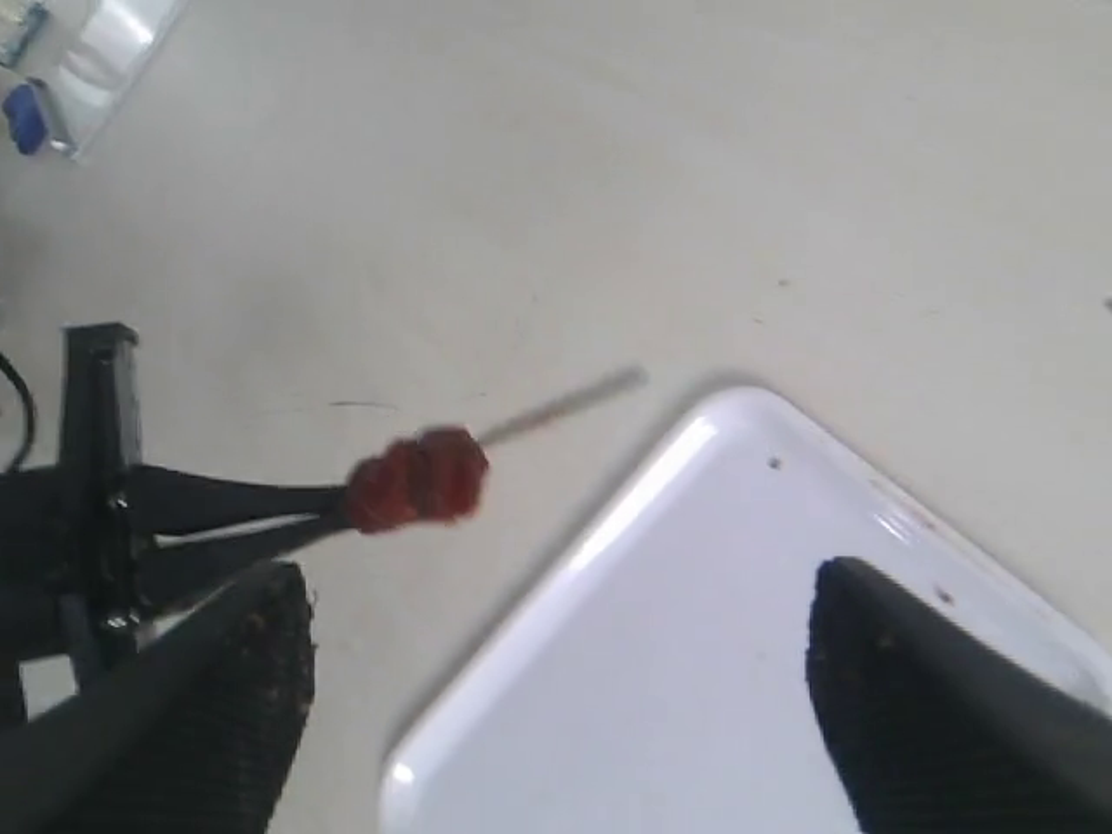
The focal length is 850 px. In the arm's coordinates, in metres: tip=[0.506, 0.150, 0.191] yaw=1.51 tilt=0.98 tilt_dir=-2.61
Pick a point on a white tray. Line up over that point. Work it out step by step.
White tray: at (635, 702)
Where the gripper would land: (973, 700)
Error right in the image ≈ -0.123 m
Error up in the image ≈ 0.001 m
Image right, in the arm's axes = (cos(yaw), sin(yaw)) = (cos(1.51), sin(1.51)) = (0.061, 0.998)
Image up, in the arm's axes = (-sin(yaw), cos(yaw)) = (-0.998, 0.061)
Move = error right × image right + error up × image up = -0.123 × (0.061, 0.998) + 0.001 × (-0.998, 0.061) = (-0.009, -0.123) m
Target = tip + move = (0.506, 0.150) + (-0.009, -0.123) = (0.497, 0.027) m
Length of the move = √((-0.009)² + (-0.123)²) = 0.123 m
Lined up to begin with (within 0.02 m)? 0.123 ≥ 0.02, so no
